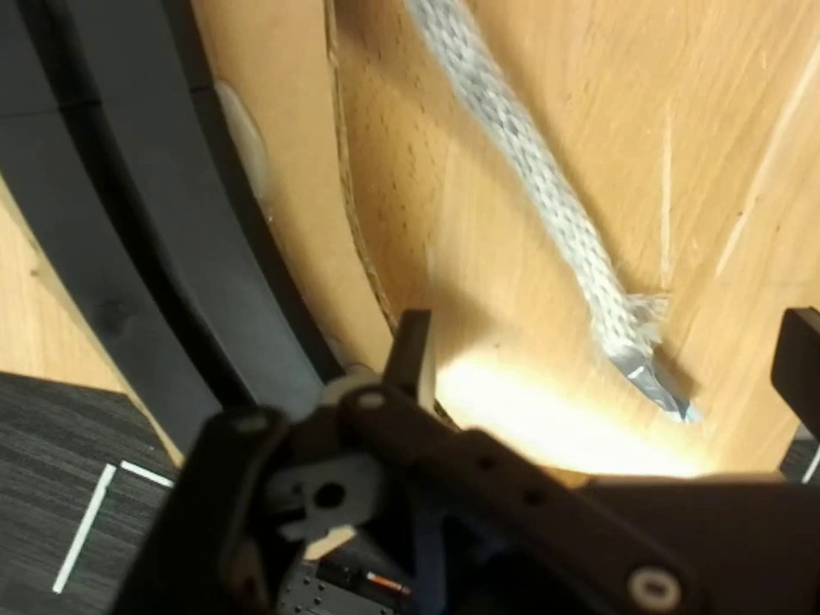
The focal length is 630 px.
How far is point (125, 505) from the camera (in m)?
1.551
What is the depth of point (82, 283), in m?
0.203
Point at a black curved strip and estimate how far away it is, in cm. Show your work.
Pixel: (161, 108)
Opposite edges: (148, 224), (246, 182)
Size in the image = sqrt((246 - 148)^2 + (224 - 182)^2) = 107 px
Actual size ≈ 3.2 cm
Distance from the camera = focal length * actual size / size in the image = 630 * 3.2 / 107 = 18.8 cm
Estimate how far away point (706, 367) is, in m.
0.313
